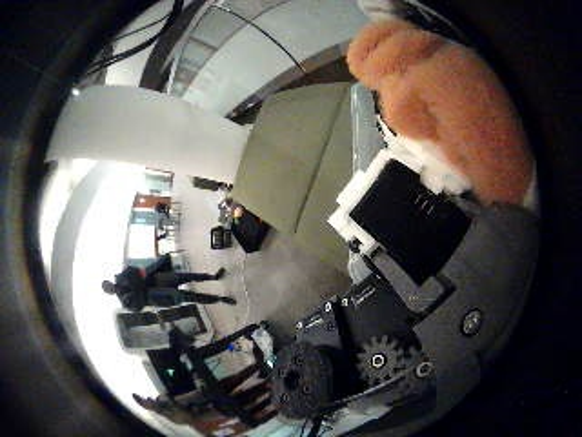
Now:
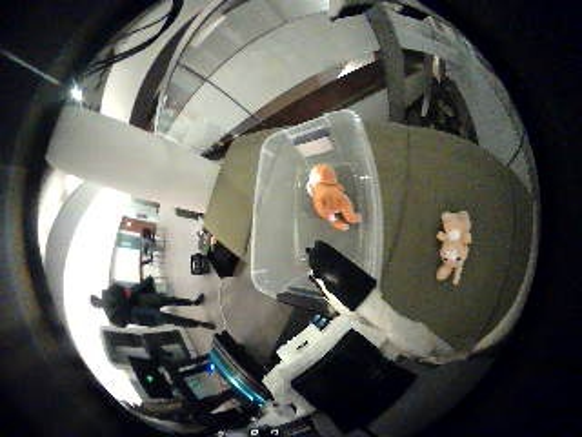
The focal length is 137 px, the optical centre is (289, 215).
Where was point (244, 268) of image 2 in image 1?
[275, 238]
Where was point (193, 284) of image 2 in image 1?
[213, 259]
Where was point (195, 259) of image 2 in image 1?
[215, 232]
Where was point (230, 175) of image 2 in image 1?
[268, 136]
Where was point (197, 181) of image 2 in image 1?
[222, 145]
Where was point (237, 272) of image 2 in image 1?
[265, 245]
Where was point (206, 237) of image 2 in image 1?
[229, 209]
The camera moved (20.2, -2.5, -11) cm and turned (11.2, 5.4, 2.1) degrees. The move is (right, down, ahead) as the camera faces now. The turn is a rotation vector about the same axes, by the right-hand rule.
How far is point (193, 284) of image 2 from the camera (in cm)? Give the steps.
Same point in image 1: (213, 259)
Lens distortion: too large to triangulate
Estimated depth ≈ 185.8 cm
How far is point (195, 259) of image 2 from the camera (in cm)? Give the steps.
Same point in image 1: (215, 232)
Lens distortion: too large to triangulate
Estimated depth ≈ 163.1 cm
